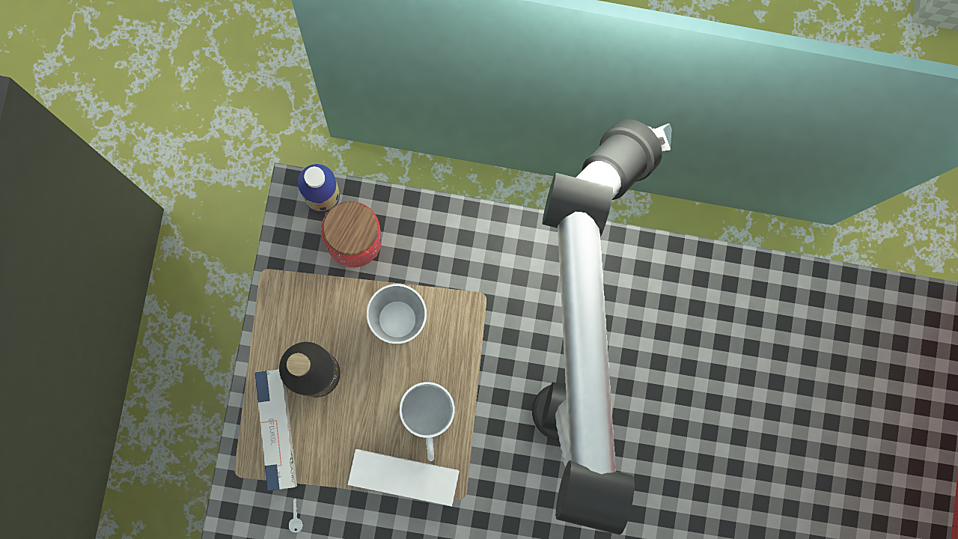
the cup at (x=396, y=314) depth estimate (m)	1.85
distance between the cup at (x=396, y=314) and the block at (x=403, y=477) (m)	0.26
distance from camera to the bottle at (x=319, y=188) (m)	1.75
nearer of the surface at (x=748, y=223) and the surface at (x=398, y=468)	surface at (x=398, y=468)
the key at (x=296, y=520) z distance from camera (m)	1.80
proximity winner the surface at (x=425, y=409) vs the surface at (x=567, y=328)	surface at (x=567, y=328)
